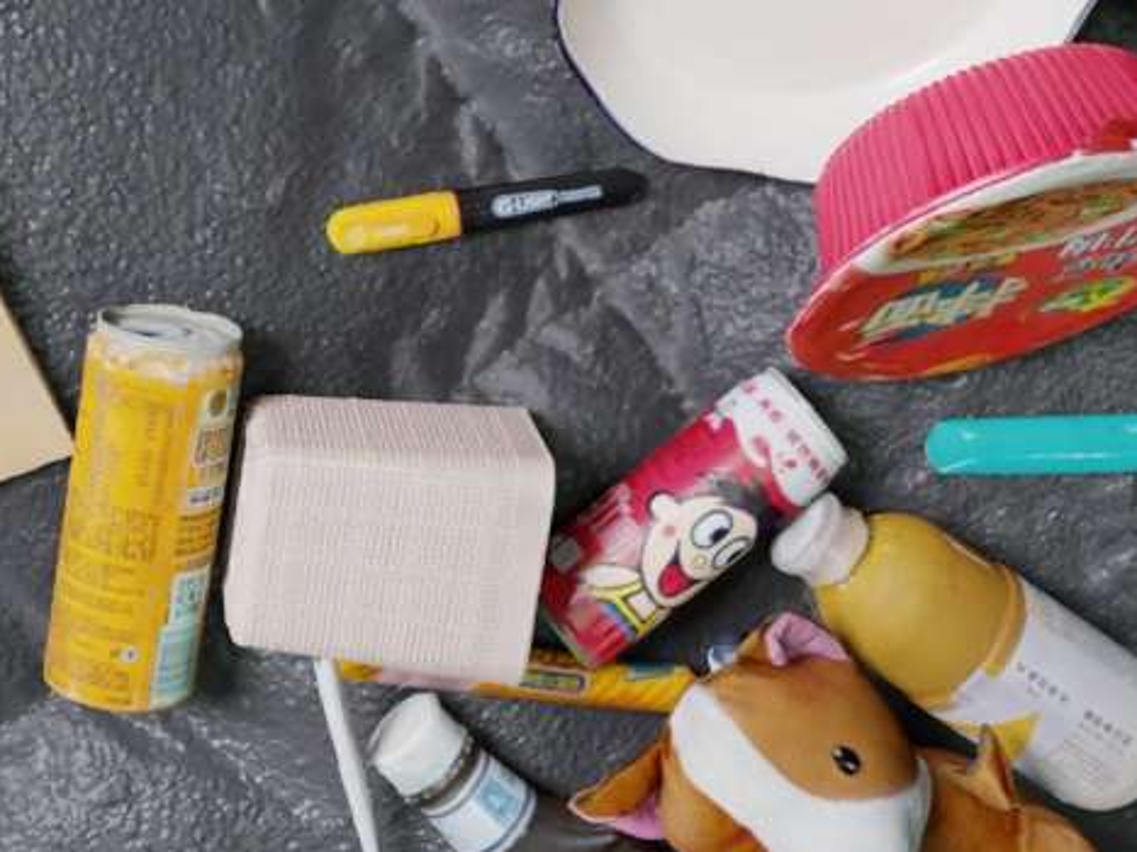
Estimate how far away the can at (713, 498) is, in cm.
88.8
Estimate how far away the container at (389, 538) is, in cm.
84.7
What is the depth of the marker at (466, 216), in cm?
86.5
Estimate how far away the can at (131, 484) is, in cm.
84.1
